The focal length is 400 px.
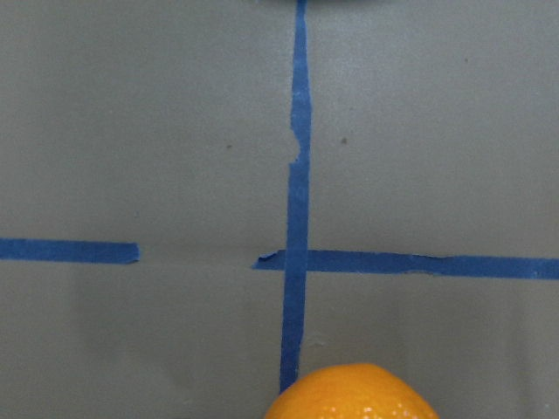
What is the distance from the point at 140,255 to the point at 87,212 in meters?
0.032

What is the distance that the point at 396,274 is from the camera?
187 mm

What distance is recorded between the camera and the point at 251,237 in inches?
7.37

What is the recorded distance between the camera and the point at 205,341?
0.182 m

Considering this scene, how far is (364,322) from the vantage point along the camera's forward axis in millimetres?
184

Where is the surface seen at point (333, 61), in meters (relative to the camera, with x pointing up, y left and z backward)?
(0.072, -0.026, -0.198)

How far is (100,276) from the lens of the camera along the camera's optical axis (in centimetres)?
18.4

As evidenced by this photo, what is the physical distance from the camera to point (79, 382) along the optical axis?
7.03 inches

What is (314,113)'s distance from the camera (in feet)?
0.638

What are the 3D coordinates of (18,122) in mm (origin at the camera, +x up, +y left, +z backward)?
(41, 124, -191)

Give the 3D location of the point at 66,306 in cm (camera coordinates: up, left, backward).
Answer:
(-4.5, 9.7, -18.2)

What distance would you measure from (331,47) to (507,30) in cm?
8.9

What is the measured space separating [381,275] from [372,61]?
10.4 centimetres

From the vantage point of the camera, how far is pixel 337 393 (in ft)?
0.497

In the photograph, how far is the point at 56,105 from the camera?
192 mm

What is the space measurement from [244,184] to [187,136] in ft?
0.118

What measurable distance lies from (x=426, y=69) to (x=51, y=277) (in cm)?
20.2

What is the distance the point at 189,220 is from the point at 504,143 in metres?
0.155
